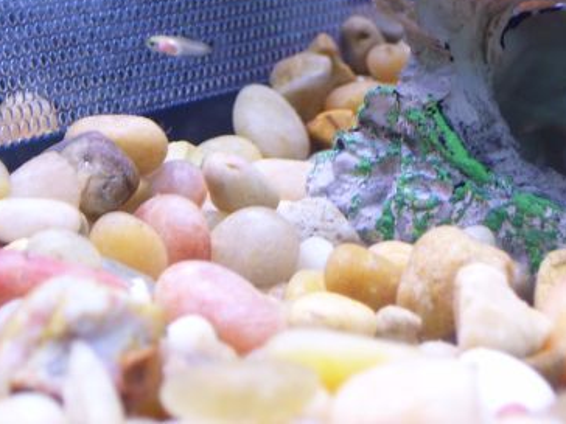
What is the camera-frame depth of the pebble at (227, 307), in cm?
36.2
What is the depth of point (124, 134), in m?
0.468
